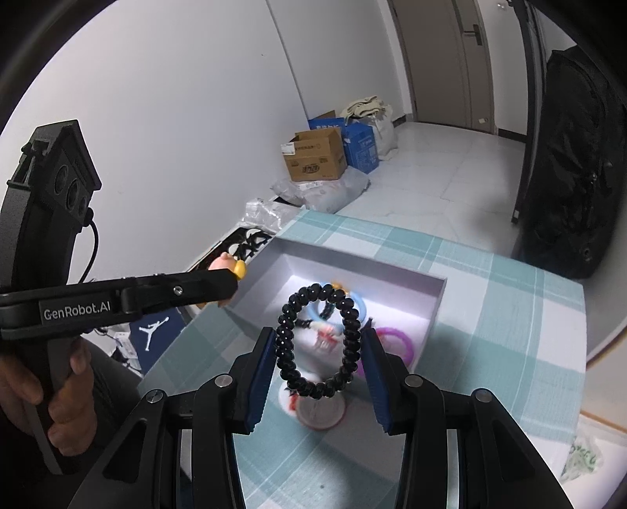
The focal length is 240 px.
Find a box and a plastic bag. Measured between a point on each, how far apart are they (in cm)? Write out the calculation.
Box: at (314, 154), depth ≈ 102.4 cm
Plastic bag: at (327, 197), depth ≈ 104.9 cm
Gap across the image ≈ 21.6 cm
Depth gap = 104.9 - 102.4 = 2.5 cm
Straight-line distance = √(gap across the image² + depth gap²) = √(21.6² + 2.5²) = 21.7 cm
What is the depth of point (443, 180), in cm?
112.7
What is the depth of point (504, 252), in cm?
71.7
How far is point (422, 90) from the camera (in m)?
1.677
